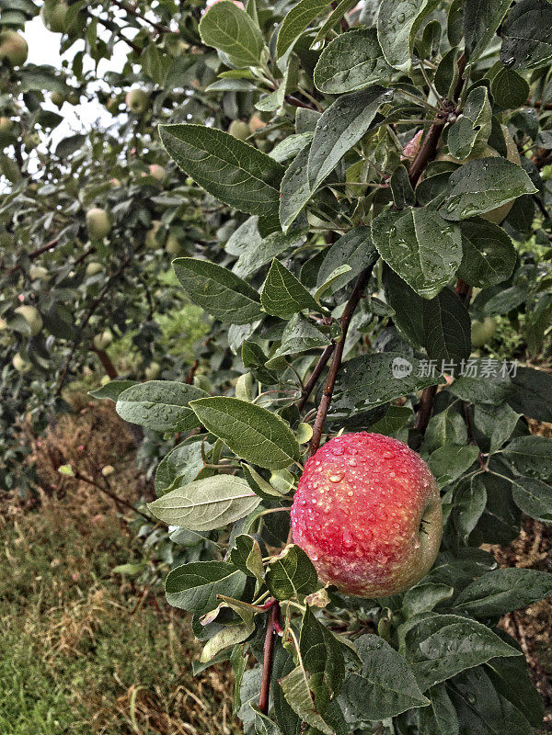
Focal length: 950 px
Q: Width across the ripe red apple with water droplets seen at (367, 514), please. (in mm)
A: 71 mm
